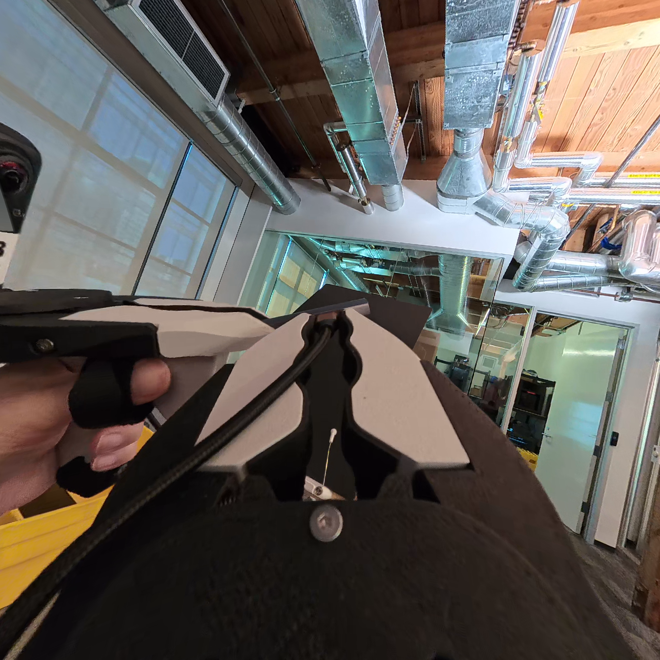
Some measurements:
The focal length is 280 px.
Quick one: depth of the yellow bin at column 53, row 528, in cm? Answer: 28.5
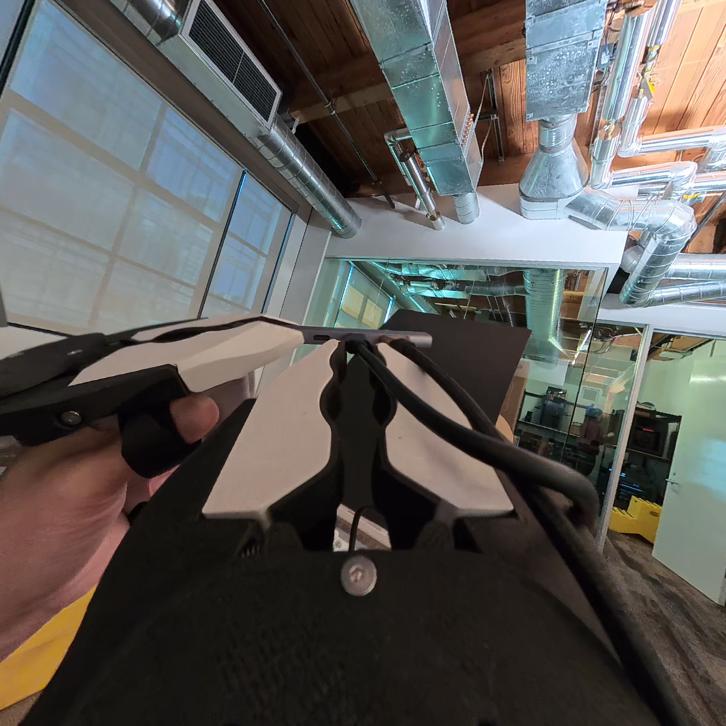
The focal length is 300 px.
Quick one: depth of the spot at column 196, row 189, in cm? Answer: 283.3
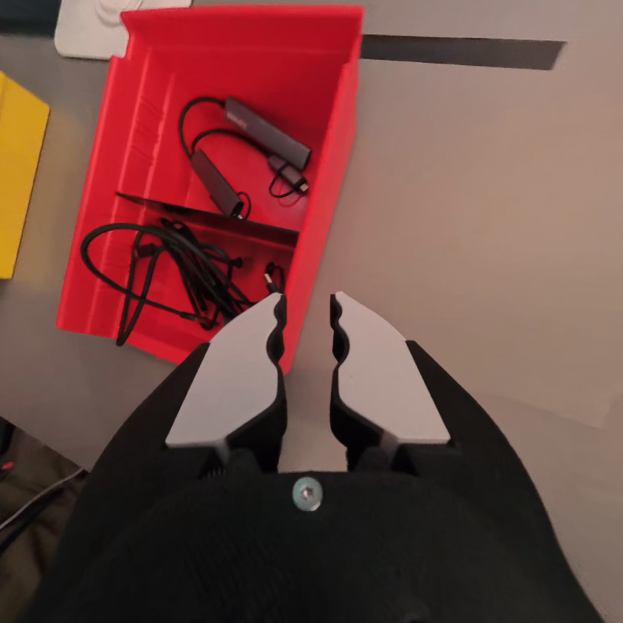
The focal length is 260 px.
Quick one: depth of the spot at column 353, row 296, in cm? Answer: 27.3
